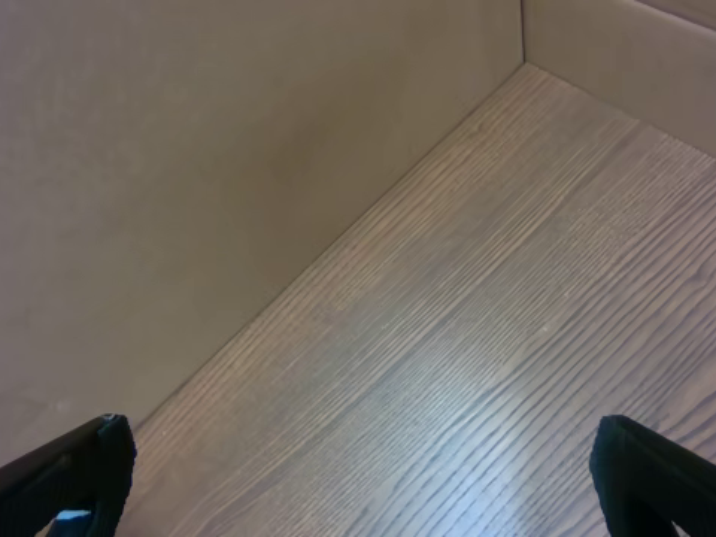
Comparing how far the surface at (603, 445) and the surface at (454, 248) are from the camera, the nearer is the surface at (603, 445).
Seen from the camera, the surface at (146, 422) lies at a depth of 59.7cm.
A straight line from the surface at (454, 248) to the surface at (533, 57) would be 26.6cm long.
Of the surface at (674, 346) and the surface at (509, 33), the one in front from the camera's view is the surface at (674, 346).
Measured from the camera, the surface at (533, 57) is 59.6cm away.
